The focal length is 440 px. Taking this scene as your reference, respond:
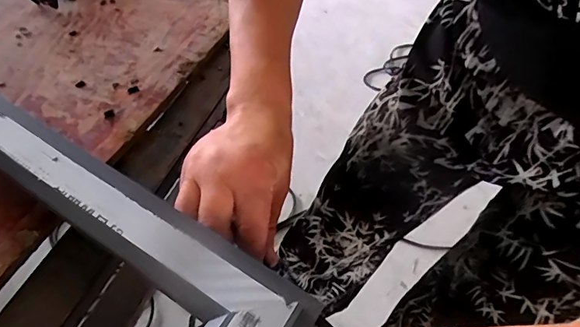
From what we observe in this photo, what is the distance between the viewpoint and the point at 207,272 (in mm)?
255

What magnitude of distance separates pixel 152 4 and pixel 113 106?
209 millimetres

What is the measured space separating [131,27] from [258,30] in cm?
24.7

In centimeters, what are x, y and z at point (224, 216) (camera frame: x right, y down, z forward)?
(-4.6, 3.7, 30.3)

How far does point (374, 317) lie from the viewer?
1198 millimetres

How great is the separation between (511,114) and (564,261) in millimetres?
172

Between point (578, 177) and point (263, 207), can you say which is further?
point (578, 177)

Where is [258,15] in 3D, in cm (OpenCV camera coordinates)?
(-3.0, -13.0, 39.2)

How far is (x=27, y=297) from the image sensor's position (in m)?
0.313

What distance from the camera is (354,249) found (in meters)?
0.667

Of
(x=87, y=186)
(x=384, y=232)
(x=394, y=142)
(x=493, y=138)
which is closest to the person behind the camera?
(x=87, y=186)

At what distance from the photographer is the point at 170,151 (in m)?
0.431

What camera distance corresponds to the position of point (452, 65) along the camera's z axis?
505mm

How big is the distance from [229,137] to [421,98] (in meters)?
0.290

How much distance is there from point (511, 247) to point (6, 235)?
541 mm

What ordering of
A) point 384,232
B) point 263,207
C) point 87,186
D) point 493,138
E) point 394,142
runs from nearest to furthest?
point 87,186 → point 263,207 → point 493,138 → point 394,142 → point 384,232

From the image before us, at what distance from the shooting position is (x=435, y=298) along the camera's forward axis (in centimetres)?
72.2

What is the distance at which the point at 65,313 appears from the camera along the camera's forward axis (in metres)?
0.311

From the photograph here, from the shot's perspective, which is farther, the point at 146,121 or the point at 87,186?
the point at 146,121

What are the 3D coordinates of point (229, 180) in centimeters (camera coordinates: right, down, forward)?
(-4.3, 1.2, 30.5)

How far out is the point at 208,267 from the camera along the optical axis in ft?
0.843

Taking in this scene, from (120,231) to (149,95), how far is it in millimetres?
240

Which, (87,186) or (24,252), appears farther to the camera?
(24,252)
